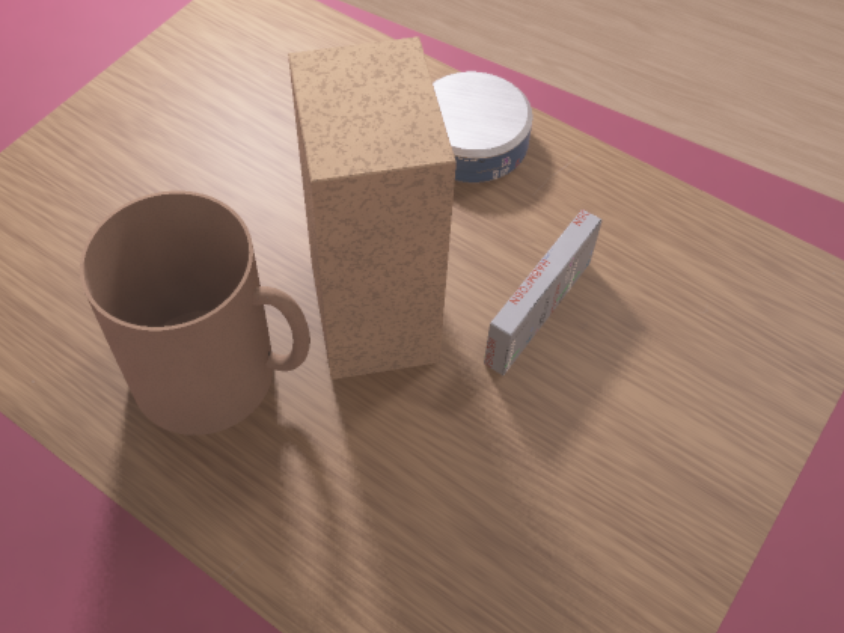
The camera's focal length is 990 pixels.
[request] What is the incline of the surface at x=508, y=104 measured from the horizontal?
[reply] 0 deg
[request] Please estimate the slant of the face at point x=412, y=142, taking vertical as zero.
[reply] 90 deg
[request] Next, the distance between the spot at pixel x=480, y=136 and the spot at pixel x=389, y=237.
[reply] 20.9 centimetres
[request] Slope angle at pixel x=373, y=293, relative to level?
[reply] 90 deg
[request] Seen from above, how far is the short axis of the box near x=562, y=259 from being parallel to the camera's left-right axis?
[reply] 33 deg
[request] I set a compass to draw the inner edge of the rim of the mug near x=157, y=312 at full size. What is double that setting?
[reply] 8.8 centimetres
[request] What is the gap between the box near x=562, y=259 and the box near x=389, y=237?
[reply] 2.8 centimetres
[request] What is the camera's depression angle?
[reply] 58 deg
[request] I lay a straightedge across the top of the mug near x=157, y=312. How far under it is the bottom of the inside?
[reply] 11.9 centimetres
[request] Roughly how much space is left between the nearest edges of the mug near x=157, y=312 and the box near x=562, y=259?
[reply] 10.8 centimetres
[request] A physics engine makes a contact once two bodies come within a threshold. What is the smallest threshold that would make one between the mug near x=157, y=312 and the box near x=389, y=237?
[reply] 1.0 centimetres
